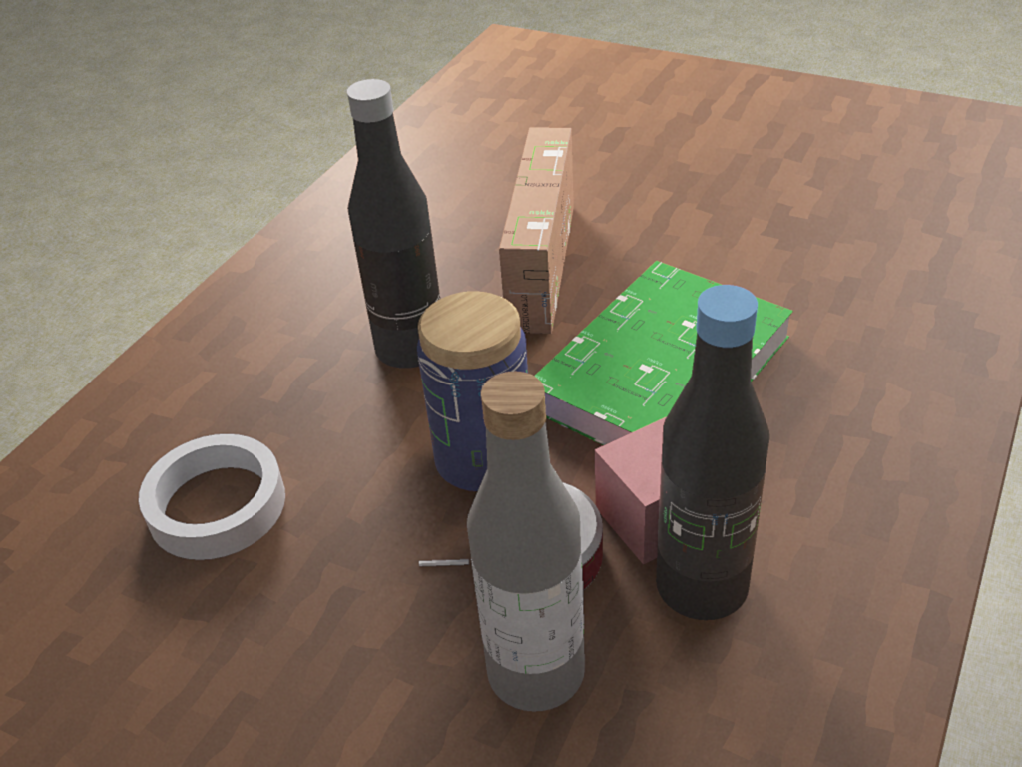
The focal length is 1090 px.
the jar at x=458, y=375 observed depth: 27.6 inches
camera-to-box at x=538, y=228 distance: 34.2 inches
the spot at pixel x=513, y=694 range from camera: 25.2 inches
